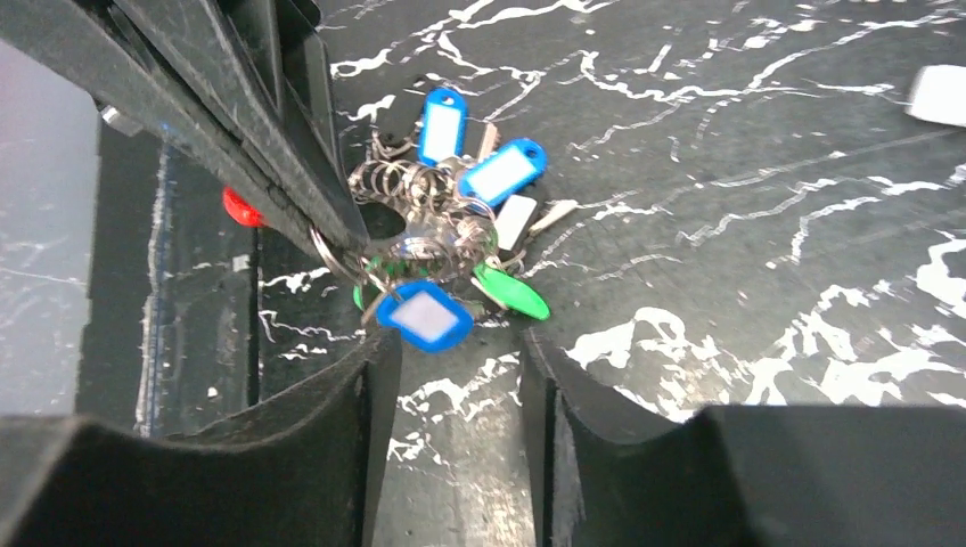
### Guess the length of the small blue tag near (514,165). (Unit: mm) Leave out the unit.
42

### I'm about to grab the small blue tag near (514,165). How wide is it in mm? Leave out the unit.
20

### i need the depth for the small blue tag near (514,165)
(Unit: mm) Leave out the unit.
229

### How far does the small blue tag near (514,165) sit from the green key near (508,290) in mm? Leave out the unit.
59

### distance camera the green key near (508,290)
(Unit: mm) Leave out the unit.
215

